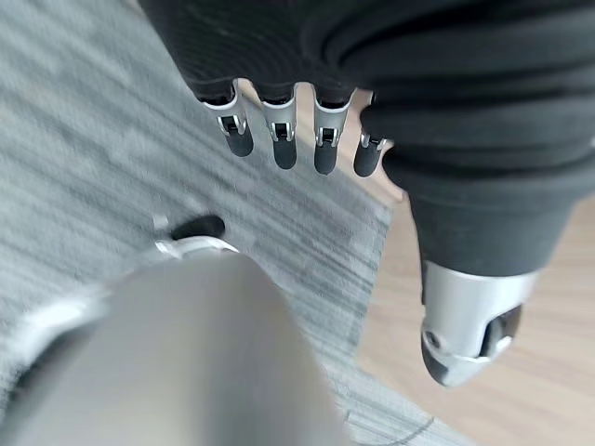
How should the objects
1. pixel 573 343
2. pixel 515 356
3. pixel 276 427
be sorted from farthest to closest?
pixel 515 356 → pixel 573 343 → pixel 276 427

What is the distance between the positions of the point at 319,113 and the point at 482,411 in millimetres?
463

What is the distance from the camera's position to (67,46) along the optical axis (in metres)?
0.517

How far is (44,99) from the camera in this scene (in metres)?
0.504

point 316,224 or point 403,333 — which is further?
point 316,224

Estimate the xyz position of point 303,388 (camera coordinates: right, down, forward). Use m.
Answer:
(-0.001, 0.074, 0.146)

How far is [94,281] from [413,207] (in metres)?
0.627

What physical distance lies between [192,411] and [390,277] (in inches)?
22.69

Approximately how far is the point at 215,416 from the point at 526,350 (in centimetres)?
42.7

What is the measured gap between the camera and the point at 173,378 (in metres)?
0.133

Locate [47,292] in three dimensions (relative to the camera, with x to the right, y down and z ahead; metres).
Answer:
(-0.447, 0.090, 0.506)

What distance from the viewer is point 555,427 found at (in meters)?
0.330

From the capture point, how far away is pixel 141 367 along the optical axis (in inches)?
5.63

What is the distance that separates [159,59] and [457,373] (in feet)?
2.356

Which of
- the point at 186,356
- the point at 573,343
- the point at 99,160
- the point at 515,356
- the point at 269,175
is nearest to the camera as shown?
the point at 186,356

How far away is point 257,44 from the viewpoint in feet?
0.205

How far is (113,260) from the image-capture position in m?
0.545

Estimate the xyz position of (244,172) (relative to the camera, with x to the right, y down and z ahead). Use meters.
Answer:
(-0.133, -0.151, 0.646)

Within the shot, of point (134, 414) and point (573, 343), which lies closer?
point (134, 414)

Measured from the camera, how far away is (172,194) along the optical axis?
23.11 inches

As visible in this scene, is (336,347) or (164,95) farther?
(336,347)

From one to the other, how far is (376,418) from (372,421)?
0.015 m

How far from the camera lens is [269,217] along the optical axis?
667mm
